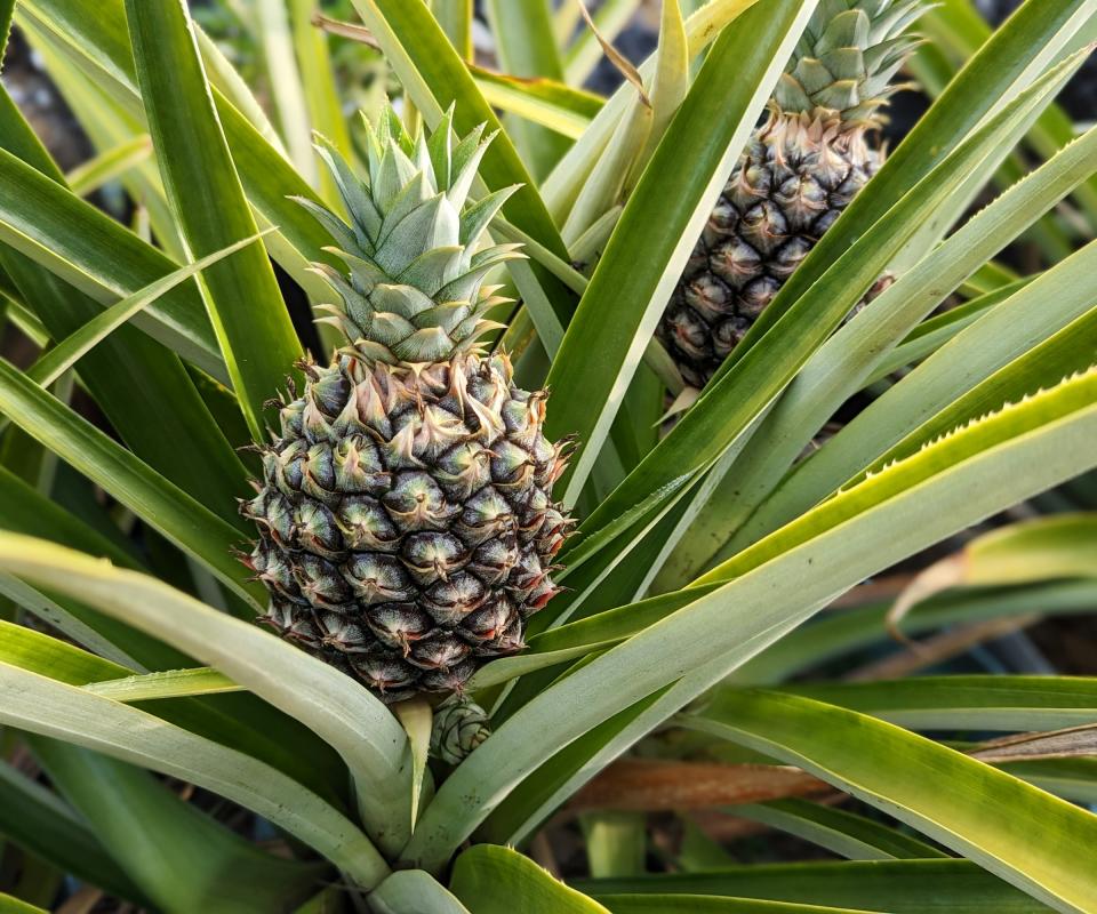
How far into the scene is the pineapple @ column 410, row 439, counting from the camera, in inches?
23.1 in
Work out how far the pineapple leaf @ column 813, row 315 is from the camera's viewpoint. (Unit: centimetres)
64.8 cm
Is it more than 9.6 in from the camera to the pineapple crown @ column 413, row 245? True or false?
True
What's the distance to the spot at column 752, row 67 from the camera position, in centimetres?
67.9 cm
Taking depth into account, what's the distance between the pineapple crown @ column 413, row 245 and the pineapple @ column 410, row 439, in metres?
0.083 m
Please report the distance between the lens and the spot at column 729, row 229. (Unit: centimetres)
78.3 cm
